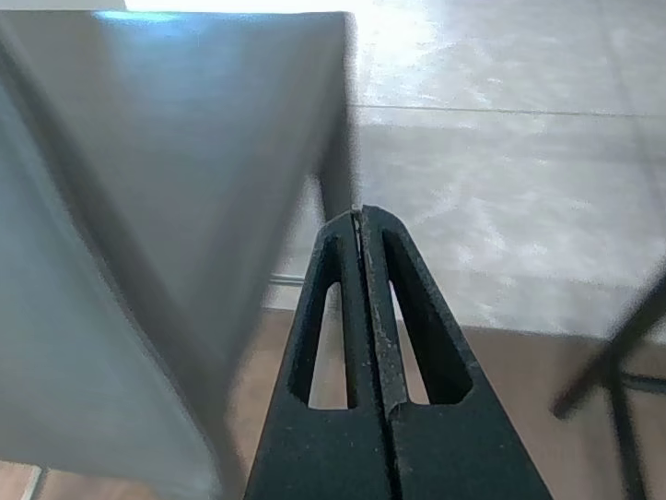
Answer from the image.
Let me know whether the point at (141, 151) is farther from the camera than 70 cm. (Y/N) -> N
Could you estimate how far the point at (224, 139) is from the camera in centimetres? -> Estimated at 39.0 cm.
Can you estimate how far the point at (543, 73) is from the point at (590, 258) in centimetres? -> The distance is about 60.9 cm.
Which one is closer up, the point at (543, 73) or the point at (295, 85)? -> Should be the point at (295, 85).
what depth is the point at (590, 258) at
(Unit: centimetres) -> Somewhere near 106.8 cm.
The point at (156, 140) is how far from the camera in centimetres? -> Estimated at 39.0 cm.
Would you say the point at (250, 310) lies more than 50 cm from where the camera is? (Y/N) -> N
